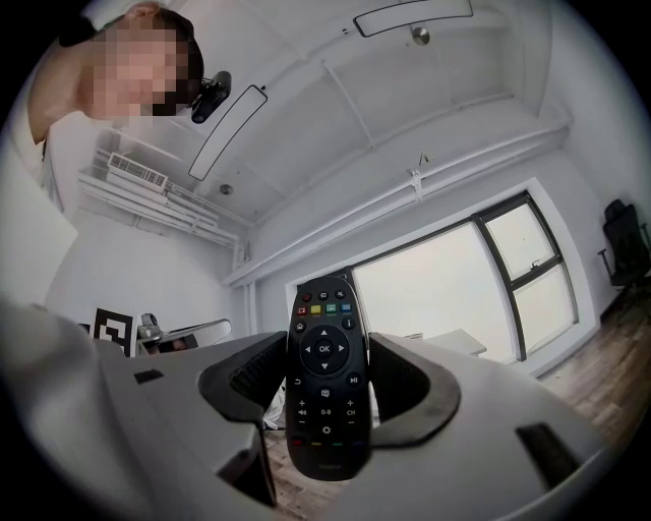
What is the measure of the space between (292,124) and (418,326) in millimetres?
2801

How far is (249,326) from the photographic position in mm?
2141

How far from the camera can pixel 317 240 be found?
5.395 ft

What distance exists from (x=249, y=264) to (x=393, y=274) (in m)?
1.842

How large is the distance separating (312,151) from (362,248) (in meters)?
1.522

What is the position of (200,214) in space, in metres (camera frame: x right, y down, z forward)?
(-1.989, -0.694, 1.945)

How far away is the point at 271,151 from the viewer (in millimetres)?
1769

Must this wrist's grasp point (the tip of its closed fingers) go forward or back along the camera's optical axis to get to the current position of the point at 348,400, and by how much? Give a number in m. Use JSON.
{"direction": "back", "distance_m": 0.028}

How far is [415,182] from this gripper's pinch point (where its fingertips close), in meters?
1.374

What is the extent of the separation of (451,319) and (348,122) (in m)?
2.610

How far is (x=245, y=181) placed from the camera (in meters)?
2.085

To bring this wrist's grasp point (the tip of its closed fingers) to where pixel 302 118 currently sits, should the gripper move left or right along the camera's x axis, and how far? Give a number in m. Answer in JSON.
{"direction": "left", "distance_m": 0.304}

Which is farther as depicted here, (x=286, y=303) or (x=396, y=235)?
(x=286, y=303)

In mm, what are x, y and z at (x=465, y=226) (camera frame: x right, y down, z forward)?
(1589, -373, 1410)

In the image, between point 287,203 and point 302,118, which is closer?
point 302,118

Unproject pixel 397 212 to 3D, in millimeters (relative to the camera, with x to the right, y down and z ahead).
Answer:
(746, -503, 1543)

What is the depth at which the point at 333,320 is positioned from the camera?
4.20 inches

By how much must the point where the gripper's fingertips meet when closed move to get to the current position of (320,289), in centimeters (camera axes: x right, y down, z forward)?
(0.1, -2.8, 1.3)

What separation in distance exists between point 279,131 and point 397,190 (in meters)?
1.631

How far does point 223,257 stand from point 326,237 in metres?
2.120

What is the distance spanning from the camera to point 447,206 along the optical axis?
128.4 cm

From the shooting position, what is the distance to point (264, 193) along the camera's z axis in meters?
2.365

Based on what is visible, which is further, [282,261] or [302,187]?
[302,187]

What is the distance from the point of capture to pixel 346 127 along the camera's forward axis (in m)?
1.632

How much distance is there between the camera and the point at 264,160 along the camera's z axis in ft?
6.119
